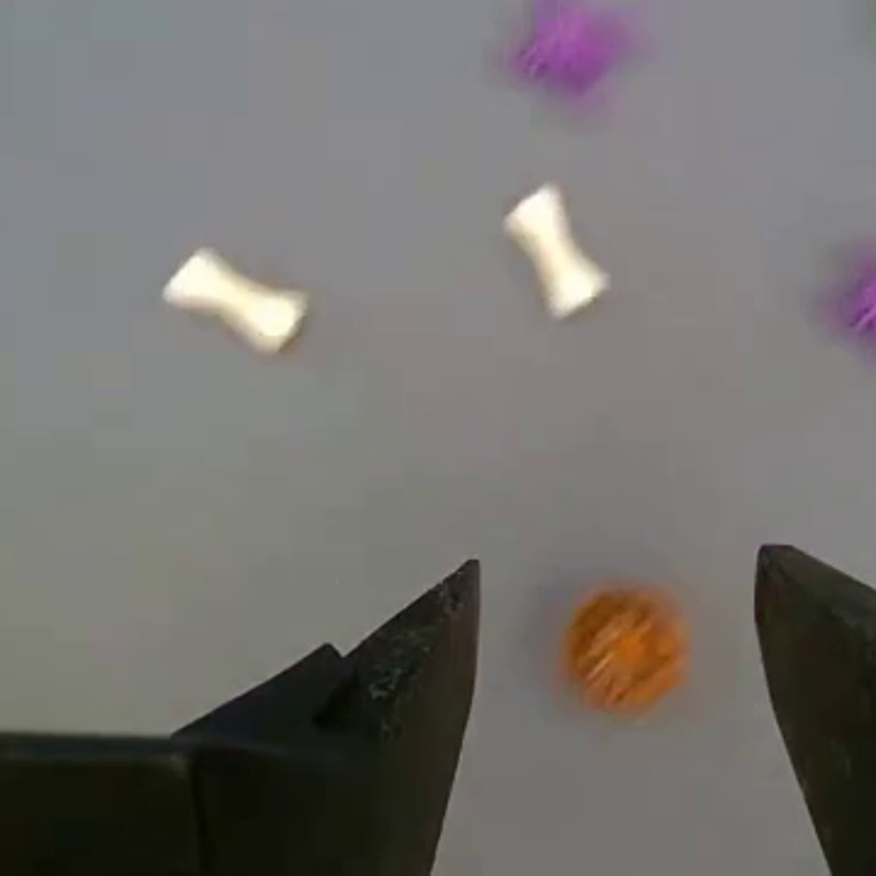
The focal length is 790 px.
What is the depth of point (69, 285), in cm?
15.6
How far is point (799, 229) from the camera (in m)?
0.174
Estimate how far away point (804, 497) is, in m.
0.166
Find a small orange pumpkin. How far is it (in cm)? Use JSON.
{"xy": [624, 646], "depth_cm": 15.0}
